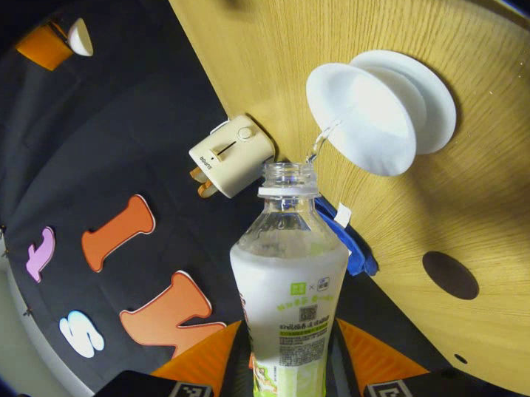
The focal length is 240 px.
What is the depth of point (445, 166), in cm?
15.3
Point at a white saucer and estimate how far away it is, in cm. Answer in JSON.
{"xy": [433, 134], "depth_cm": 12.1}
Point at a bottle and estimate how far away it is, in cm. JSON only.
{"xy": [289, 254], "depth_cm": 9.1}
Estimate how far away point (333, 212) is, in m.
0.453
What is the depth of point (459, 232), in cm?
19.0
